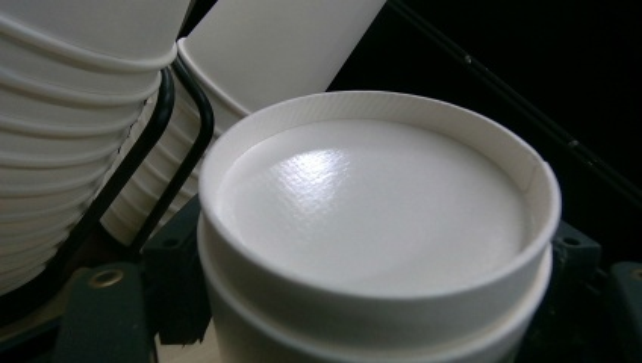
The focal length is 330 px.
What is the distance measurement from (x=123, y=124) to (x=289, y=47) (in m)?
0.084

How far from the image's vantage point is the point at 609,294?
6.2cm

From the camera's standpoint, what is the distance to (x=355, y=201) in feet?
0.261

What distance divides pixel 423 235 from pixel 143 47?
105 millimetres

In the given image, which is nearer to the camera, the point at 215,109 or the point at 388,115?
the point at 388,115

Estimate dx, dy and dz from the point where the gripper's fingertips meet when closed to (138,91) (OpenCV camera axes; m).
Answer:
(-0.077, -0.041, 0.007)

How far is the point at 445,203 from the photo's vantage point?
0.079 metres

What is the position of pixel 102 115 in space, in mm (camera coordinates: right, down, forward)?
(-78, -23, 115)

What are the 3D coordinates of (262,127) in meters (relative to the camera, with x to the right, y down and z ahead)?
(-0.017, -0.016, 0.094)

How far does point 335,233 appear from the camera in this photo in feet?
0.240

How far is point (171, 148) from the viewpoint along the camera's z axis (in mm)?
176

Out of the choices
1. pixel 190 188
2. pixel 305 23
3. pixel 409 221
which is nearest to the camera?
pixel 409 221

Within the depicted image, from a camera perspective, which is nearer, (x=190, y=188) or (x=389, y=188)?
(x=389, y=188)

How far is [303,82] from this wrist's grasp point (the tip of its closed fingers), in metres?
0.090

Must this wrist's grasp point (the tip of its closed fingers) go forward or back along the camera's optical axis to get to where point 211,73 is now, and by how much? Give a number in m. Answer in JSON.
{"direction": "forward", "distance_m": 0.053}

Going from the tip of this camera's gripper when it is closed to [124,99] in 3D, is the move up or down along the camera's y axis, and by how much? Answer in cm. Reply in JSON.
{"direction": "up", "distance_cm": 3.7}

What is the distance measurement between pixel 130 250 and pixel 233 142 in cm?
15.2

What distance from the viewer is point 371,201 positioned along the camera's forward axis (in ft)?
0.261

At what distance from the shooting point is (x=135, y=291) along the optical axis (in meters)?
0.061

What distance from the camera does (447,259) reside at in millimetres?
68

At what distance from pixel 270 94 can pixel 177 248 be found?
120 millimetres

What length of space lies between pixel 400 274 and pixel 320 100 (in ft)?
0.198

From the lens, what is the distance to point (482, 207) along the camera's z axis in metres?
0.077

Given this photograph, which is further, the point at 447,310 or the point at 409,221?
the point at 409,221

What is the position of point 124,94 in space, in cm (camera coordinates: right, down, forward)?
(-6.9, -3.1, 11.5)

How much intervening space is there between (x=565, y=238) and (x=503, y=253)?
0.49 inches

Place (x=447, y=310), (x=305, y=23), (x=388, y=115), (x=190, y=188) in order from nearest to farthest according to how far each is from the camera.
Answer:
(x=447, y=310)
(x=388, y=115)
(x=305, y=23)
(x=190, y=188)
